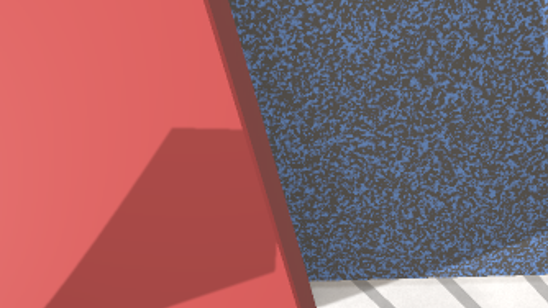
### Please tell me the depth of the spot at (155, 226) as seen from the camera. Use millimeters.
144

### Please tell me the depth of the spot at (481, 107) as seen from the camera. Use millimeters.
240

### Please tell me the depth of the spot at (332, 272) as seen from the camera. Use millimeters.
268

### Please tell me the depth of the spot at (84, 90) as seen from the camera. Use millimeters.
128

